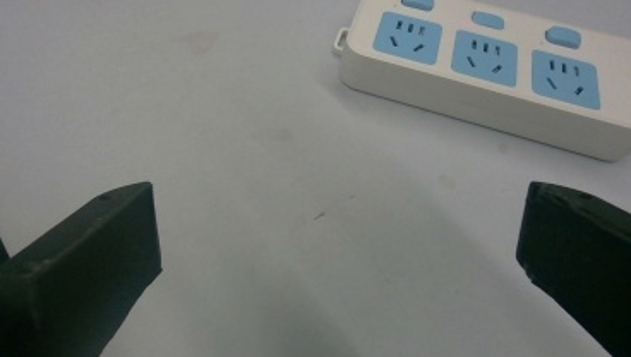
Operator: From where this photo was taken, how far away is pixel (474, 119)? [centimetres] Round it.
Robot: 21cm from the camera.
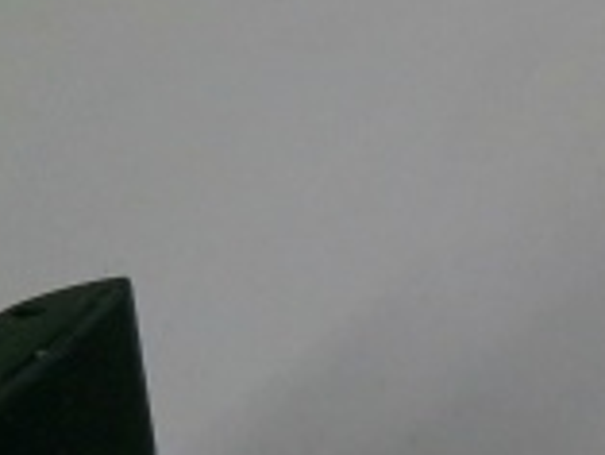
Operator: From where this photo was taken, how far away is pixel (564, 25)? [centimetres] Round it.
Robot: 21cm from the camera.
